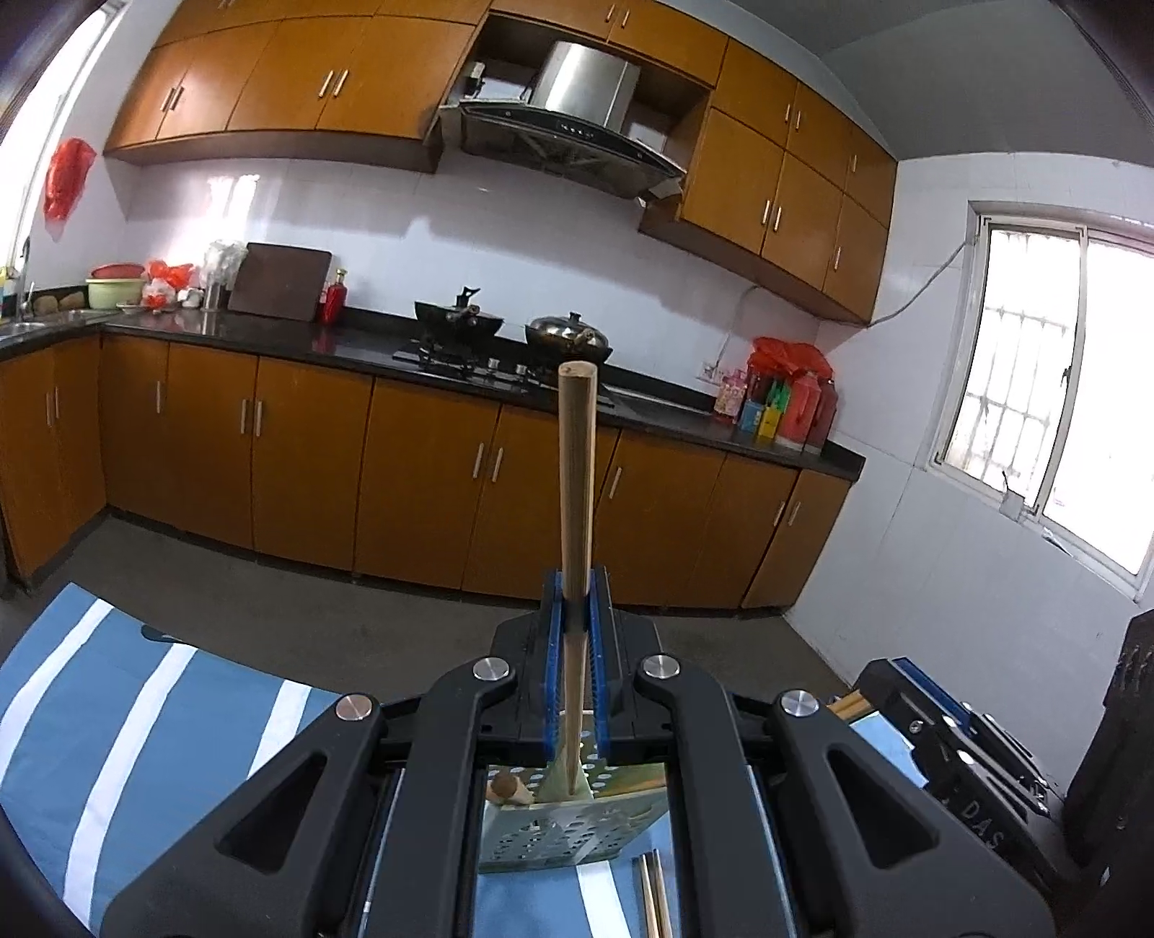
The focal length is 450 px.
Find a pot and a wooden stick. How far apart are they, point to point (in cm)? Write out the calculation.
Pot: at (559, 340), depth ≈ 142.8 cm
Wooden stick: at (575, 376), depth ≈ 7.9 cm
Offset across the image ≈ 41.0 cm
Depth offset = 142.8 - 7.9 = 134.9 cm
Total distance = √(offset across the image² + depth offset²) = √(41.0² + 134.9²) = 141.0 cm
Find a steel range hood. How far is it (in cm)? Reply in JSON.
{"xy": [567, 131], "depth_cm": 111.4}
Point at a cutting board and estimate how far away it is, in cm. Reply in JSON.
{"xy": [278, 278], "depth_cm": 134.6}
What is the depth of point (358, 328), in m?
1.527
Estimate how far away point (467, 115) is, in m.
1.051
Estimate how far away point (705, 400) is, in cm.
200.7
